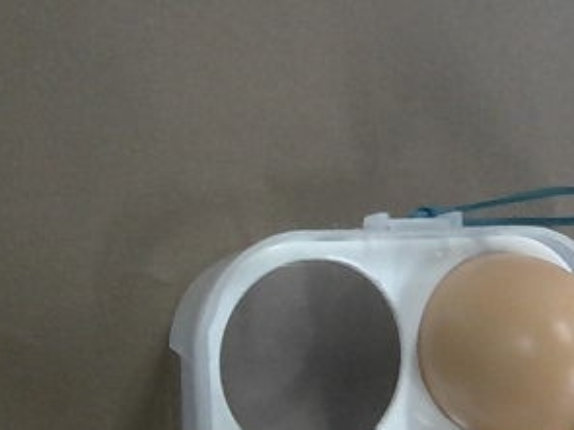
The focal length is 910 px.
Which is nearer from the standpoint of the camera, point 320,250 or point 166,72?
point 320,250

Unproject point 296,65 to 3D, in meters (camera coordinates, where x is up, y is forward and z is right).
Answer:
(0.039, 0.234, 0.003)

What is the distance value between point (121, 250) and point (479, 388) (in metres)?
0.09

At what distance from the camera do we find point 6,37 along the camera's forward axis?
0.21 m

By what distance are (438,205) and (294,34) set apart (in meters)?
0.06

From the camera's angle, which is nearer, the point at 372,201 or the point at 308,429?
the point at 308,429

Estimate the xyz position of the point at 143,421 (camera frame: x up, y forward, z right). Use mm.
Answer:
(-47, 213, -33)

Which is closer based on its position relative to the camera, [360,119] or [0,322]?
[0,322]

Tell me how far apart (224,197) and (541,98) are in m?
0.10

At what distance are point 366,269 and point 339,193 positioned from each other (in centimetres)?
3.6

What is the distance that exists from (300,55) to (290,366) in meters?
0.08

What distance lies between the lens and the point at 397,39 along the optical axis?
0.24 m

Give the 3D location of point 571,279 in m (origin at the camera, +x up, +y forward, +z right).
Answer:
(-0.014, 0.198, 0.063)

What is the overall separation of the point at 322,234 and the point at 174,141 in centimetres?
4.8

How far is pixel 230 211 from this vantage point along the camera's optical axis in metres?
0.23

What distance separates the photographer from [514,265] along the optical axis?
202mm

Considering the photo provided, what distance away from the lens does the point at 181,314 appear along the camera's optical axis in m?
0.21

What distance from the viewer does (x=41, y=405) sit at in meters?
0.21

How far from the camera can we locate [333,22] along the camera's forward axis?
0.24 m

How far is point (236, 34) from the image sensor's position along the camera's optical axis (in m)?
0.23

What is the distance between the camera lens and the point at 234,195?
0.23 meters
